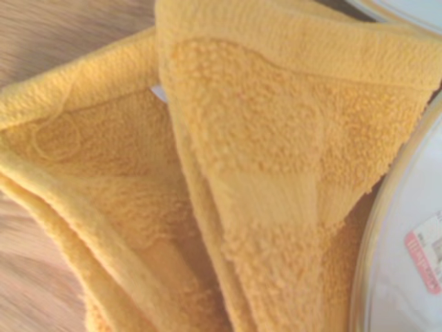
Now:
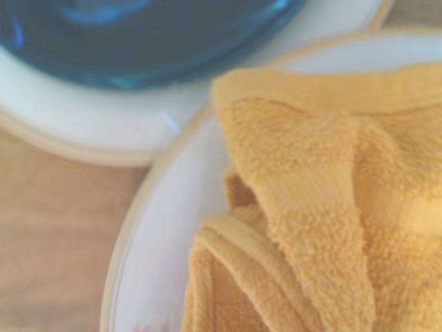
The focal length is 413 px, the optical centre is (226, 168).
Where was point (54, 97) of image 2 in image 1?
out of view
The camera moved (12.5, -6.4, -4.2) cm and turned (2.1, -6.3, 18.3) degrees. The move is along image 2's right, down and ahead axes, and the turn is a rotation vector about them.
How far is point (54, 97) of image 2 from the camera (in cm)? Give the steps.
Same point in image 1: out of view, so can't triangulate
Estimated depth ≈ 20.0 cm
